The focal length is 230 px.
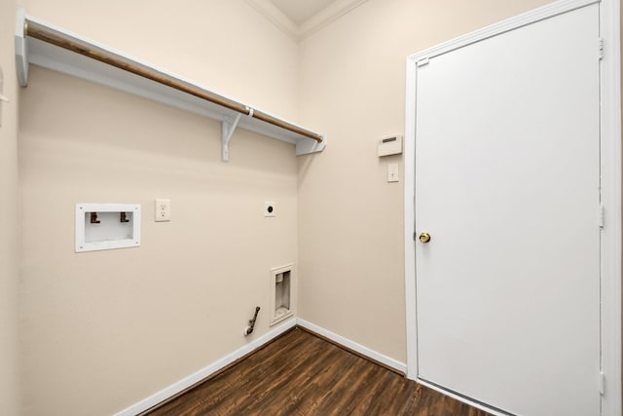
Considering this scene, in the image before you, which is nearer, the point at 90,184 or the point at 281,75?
the point at 90,184

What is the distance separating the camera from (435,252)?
136cm

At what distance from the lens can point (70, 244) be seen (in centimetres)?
98

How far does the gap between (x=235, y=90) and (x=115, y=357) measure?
5.42 feet

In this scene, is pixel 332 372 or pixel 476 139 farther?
pixel 332 372

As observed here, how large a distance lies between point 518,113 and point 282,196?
1541 millimetres

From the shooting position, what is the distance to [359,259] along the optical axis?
66.5 inches

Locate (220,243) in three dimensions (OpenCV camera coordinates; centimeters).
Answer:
(-59, 23, 149)

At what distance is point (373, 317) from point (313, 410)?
2.17 feet

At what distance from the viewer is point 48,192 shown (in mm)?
933

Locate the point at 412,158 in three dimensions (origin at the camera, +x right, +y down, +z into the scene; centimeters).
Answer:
(63, -31, 143)

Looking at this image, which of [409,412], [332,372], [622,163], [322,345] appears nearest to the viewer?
[622,163]

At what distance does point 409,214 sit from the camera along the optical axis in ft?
4.73

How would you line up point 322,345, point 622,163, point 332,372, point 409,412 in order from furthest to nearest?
1. point 322,345
2. point 332,372
3. point 409,412
4. point 622,163

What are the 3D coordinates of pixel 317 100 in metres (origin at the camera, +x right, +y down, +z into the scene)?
(0.05, -0.90, 1.94)

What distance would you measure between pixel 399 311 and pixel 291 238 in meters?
1.00

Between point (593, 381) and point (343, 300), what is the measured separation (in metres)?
1.25

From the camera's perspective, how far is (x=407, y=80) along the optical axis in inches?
56.8

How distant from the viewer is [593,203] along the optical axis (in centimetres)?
99

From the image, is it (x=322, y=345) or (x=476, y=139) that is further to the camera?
(x=322, y=345)

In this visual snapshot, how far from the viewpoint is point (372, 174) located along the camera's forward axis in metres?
1.62

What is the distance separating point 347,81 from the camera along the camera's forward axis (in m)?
1.75

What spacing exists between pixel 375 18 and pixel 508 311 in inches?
77.5
